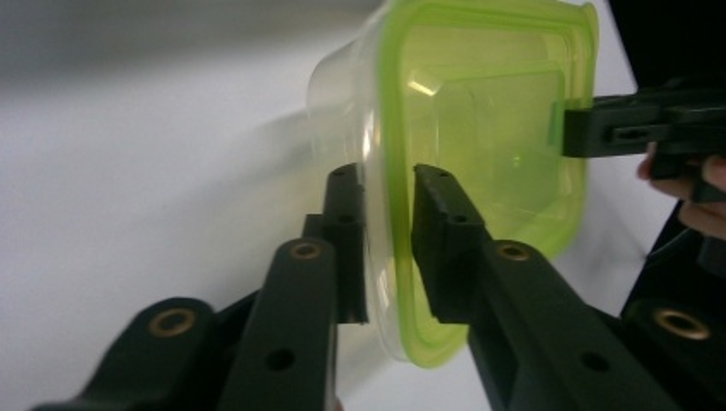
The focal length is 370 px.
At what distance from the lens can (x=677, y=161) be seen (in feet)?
0.686

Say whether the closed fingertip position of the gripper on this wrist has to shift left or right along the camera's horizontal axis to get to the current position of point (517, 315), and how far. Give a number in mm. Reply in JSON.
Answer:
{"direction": "right", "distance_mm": 20}

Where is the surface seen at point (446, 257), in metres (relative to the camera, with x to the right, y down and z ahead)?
(0.018, 0.011, 0.082)

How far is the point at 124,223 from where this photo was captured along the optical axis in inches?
4.37

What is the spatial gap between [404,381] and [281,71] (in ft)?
0.471

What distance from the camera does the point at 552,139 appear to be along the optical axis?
0.625 feet

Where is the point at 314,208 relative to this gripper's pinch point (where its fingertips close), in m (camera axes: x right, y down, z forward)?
(-0.025, 0.006, 0.043)

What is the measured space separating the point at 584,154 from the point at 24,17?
0.225 meters

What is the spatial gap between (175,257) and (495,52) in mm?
156

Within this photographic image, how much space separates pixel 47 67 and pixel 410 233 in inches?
4.48

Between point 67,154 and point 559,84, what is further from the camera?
point 559,84

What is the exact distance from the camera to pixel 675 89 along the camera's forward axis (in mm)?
202

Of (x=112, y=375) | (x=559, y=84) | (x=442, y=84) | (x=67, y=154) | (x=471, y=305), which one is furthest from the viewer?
(x=559, y=84)

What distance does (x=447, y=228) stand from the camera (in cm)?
8.0

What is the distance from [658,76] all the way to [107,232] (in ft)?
1.878

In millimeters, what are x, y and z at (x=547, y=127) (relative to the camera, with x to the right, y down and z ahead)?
(93, -40, 188)

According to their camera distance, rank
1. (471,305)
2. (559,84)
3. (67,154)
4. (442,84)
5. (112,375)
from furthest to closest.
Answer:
1. (559,84)
2. (442,84)
3. (67,154)
4. (471,305)
5. (112,375)

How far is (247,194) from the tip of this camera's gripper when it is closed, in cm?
5.4

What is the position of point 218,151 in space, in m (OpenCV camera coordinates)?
(-0.051, -0.019, 0.131)

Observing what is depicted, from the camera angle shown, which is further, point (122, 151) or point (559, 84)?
point (559, 84)

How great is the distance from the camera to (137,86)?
11.9 cm

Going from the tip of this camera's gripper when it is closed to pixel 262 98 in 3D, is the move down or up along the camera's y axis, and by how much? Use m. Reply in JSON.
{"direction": "up", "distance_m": 0.037}

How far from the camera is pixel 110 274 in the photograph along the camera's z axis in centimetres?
10.7

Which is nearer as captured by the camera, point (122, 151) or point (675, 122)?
point (122, 151)

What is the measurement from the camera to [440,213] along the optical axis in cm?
8.5

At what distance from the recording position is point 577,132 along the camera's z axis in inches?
7.31

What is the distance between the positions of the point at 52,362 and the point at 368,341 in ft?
0.343
